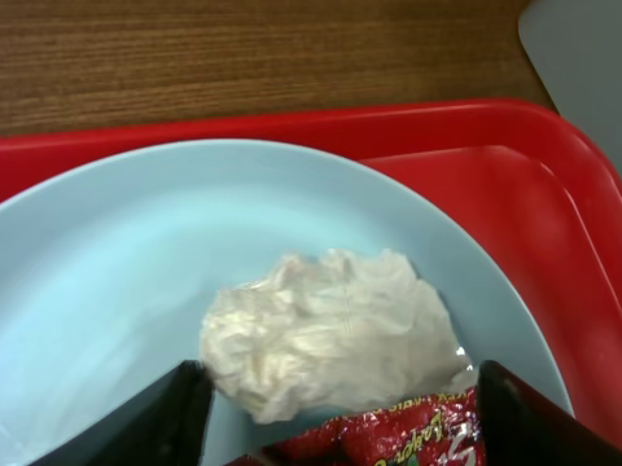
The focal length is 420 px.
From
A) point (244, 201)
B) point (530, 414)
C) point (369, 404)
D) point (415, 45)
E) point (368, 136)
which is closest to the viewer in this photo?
point (530, 414)

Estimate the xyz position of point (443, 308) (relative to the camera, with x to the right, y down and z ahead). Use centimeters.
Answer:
(4.1, 2.3, 12.6)

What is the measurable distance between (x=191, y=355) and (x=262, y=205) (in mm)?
49

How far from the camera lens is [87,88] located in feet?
0.492

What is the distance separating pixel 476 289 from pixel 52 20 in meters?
0.175

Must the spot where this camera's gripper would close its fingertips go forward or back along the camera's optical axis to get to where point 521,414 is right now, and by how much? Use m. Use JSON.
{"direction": "back", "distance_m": 0.026}

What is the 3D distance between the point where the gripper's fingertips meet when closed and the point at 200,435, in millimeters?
32

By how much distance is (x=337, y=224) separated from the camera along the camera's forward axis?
13.8 centimetres

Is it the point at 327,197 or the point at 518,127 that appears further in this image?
the point at 518,127

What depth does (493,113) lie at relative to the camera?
6.56 inches

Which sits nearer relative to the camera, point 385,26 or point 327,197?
point 327,197

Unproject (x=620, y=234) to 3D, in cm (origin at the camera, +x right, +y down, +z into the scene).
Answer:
(12.8, 0.1, 16.3)

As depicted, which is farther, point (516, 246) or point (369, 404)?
point (516, 246)

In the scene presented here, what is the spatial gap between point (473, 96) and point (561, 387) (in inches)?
5.08

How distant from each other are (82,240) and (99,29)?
0.088 metres

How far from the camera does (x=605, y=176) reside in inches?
6.51

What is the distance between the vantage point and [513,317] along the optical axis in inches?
5.02

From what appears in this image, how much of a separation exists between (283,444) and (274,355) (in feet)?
0.069

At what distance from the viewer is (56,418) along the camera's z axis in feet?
0.362

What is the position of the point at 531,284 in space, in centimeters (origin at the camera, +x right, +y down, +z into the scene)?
(8.7, 2.0, 15.8)

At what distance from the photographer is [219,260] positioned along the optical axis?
131mm

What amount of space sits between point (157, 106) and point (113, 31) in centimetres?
3.6

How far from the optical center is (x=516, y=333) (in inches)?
4.99

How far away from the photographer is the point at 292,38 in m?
0.177

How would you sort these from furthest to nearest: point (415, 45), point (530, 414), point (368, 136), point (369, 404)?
point (415, 45), point (368, 136), point (369, 404), point (530, 414)

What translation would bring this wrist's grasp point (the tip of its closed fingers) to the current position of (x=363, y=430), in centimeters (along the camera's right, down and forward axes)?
(0.6, 1.4, 0.7)

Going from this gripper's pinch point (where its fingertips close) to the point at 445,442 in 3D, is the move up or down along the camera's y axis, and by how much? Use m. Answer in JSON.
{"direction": "down", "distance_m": 0.021}
